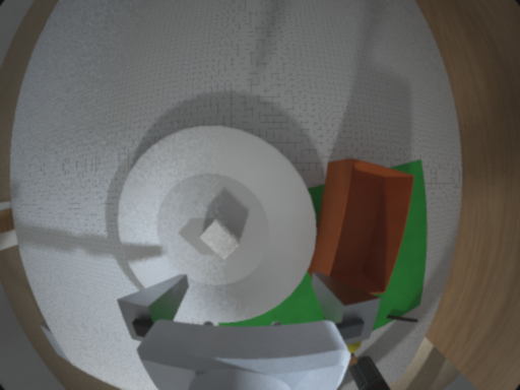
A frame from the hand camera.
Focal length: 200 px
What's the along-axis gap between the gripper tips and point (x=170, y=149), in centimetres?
7.0
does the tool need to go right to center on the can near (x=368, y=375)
Yes
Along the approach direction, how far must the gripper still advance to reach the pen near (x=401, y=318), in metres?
0.096
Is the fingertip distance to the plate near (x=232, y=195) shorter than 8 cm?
No
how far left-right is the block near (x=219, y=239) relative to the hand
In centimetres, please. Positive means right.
-3.7
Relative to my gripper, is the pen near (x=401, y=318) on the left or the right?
right
